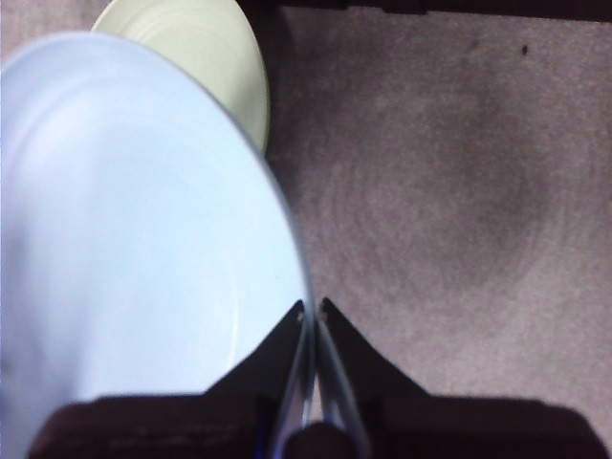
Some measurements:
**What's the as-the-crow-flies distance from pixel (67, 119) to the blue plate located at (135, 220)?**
2.2 inches

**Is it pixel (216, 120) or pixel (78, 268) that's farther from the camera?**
pixel (78, 268)

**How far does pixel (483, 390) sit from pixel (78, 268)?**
8.3 inches

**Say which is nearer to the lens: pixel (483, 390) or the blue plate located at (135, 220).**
the blue plate located at (135, 220)

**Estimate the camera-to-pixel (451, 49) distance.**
9.1 inches

